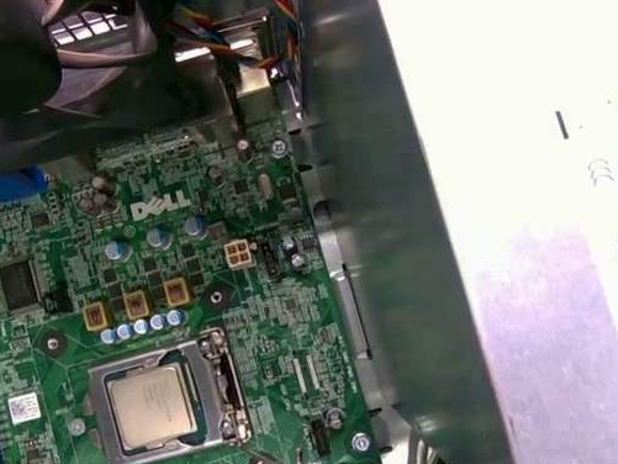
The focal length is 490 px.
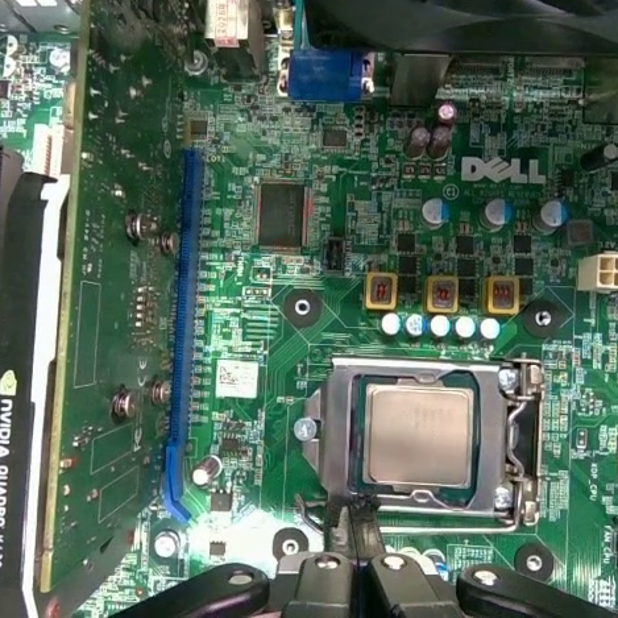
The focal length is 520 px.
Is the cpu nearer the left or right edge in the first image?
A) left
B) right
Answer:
A
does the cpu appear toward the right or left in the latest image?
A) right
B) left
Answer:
A
